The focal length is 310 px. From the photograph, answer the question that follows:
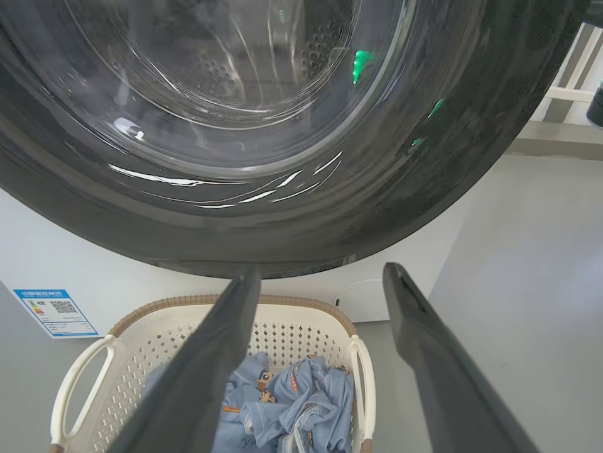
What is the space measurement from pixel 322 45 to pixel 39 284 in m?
0.430

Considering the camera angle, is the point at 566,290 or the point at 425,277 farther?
the point at 566,290

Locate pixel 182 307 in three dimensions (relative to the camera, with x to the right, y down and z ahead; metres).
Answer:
(-0.147, 0.102, 0.403)

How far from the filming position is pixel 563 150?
1142 millimetres

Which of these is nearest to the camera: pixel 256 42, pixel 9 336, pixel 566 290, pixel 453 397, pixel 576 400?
pixel 453 397

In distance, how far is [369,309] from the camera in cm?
49.1

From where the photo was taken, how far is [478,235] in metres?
0.735

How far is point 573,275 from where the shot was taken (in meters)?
0.633

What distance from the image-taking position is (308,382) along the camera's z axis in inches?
12.85

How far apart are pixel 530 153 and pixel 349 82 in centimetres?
124.1

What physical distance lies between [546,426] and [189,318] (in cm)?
51.4

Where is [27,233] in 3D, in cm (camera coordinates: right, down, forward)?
(-29.1, 0.8, 34.8)

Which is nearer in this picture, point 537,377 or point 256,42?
point 256,42

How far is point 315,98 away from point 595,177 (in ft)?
4.182

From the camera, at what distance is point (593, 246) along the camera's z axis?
712 mm

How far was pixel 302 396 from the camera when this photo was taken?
0.320 m

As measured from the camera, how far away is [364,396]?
1.013 feet

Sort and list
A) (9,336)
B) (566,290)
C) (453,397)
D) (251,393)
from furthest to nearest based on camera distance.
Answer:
1. (566,290)
2. (9,336)
3. (251,393)
4. (453,397)

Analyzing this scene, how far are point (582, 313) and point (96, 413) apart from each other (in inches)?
31.23

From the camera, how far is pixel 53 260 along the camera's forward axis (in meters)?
0.376

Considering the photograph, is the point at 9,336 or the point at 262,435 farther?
the point at 9,336

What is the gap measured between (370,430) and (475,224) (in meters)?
0.649

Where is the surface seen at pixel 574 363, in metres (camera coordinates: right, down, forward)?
(0.458, 0.233, 0.472)
